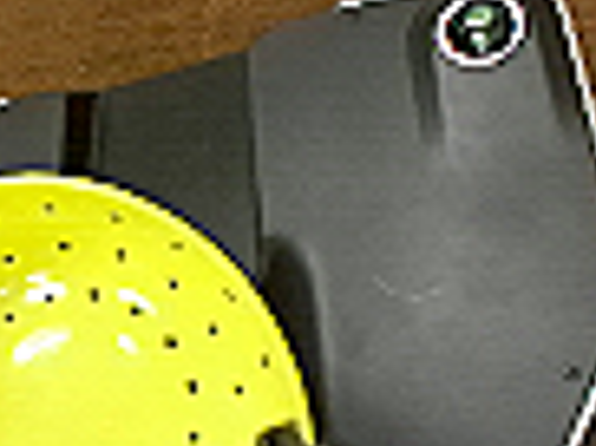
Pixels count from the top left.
Q: How far are the point at (81, 95) and the point at (225, 180) from each other in cm?
A: 19.8 cm
Q: How far are the point at (487, 272) and the point at (363, 304) from each other in cm?
A: 8.1 cm
Q: How far are the point at (271, 88) and the point at (402, 364) from each other in cm?
A: 22.7 cm
Q: What's the camera depth reading for the point at (271, 88) in cm?
A: I'd say 47.0 cm.
Q: So how far away from us is the point at (363, 304) in this picture in cm?
A: 41.7 cm.
